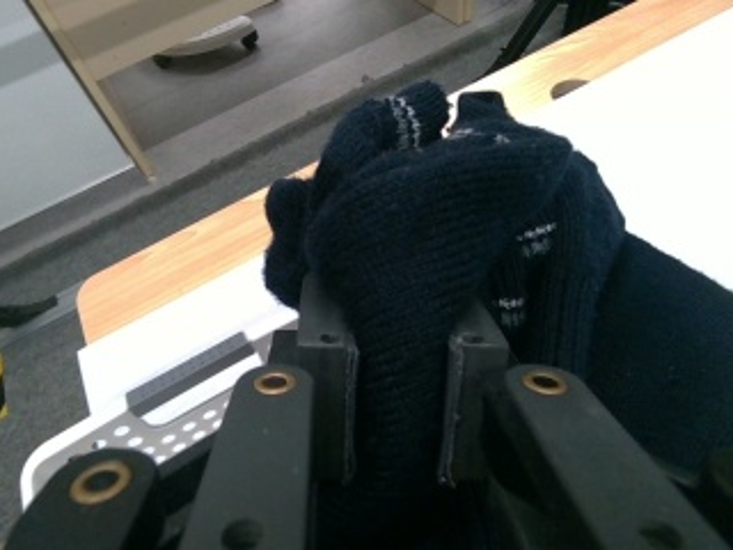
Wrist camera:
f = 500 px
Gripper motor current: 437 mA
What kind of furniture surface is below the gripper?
It is a table with a light wood-grain edge and a white area on top.
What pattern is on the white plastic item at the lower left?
It has a pattern of round holes.
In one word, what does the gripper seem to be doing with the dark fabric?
Grasping
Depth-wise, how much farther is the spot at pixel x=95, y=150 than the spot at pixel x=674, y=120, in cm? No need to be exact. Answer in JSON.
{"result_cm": 82}
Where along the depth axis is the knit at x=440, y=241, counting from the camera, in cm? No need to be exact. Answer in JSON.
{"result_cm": 9}
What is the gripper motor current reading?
The gripper motor current is 437 mA.
